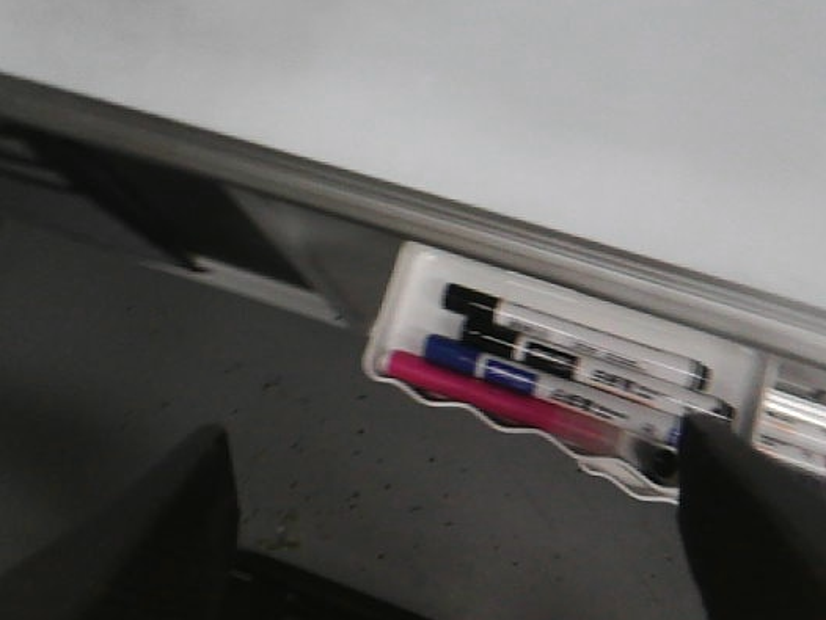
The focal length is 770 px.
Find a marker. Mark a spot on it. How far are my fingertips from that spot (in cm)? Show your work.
Where the fingertips would meet: pixel (461, 475), depth ≈ 11.7 cm
Marker: pixel (584, 341), depth ≈ 40.5 cm
Forward = object depth - fingertip depth = 40.5 - 11.7 = 28.8 cm
Right of the fingertips ≈ 6.7 cm
Down from the fingertips ≈ 0.8 cm
Distance = √(forward² + right² + down²) = √(28.8² + 6.7² + 0.8²) = 29.6 cm
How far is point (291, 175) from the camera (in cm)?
28.7
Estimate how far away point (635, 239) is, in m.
0.254
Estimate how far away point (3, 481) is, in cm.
114.3
